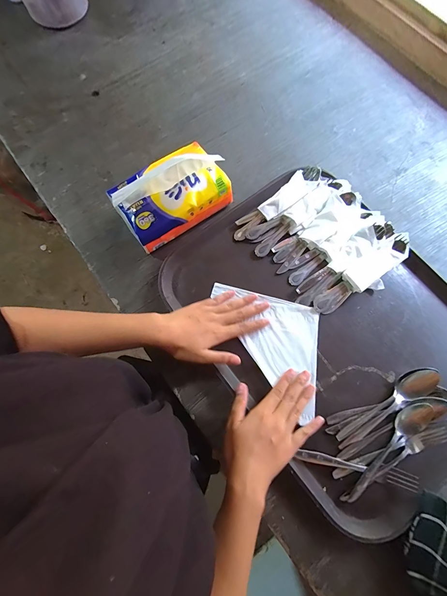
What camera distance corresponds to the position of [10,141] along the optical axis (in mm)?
548

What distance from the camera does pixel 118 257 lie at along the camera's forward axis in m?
0.490

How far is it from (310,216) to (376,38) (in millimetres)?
456

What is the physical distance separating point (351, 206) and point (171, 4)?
61.3 cm

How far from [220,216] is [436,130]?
1.485 ft

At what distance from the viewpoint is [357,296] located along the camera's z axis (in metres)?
0.450

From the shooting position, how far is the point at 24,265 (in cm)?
146.2

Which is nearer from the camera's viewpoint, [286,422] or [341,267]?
[286,422]

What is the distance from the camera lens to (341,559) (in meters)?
0.370

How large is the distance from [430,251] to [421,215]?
2.79 inches

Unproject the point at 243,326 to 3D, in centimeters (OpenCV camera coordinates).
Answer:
(3.1, 4.4, 43.2)

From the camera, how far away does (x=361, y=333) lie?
1.433 ft

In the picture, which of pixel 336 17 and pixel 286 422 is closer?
pixel 286 422

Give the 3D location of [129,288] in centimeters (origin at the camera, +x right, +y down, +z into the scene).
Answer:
(-15.8, -1.6, 47.3)

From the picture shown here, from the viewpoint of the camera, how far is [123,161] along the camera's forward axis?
54.9cm

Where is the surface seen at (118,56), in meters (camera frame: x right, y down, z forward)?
(-0.227, -0.520, 0.604)

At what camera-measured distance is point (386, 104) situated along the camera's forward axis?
1.847 ft

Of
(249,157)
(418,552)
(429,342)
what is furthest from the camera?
(249,157)

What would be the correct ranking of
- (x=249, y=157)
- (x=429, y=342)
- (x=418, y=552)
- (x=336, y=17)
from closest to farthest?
(x=418, y=552), (x=429, y=342), (x=249, y=157), (x=336, y=17)

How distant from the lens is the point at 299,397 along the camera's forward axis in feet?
1.317

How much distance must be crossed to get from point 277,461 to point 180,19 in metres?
0.878

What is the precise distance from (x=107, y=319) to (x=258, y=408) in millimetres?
235
